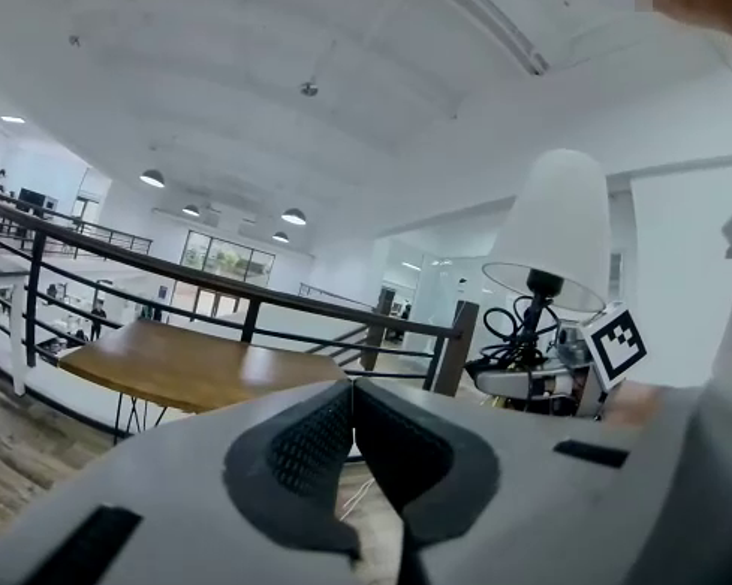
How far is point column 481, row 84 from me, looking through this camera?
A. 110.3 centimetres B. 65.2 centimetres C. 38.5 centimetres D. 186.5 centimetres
D. 186.5 centimetres
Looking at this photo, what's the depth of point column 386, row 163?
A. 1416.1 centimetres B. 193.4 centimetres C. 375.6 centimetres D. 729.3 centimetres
C. 375.6 centimetres
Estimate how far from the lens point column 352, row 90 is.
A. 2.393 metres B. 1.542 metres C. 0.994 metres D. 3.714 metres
A. 2.393 metres
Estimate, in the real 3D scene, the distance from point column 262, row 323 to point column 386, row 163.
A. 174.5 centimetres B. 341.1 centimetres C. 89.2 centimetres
B. 341.1 centimetres
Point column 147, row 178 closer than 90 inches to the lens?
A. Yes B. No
B. No
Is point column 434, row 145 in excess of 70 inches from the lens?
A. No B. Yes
B. Yes
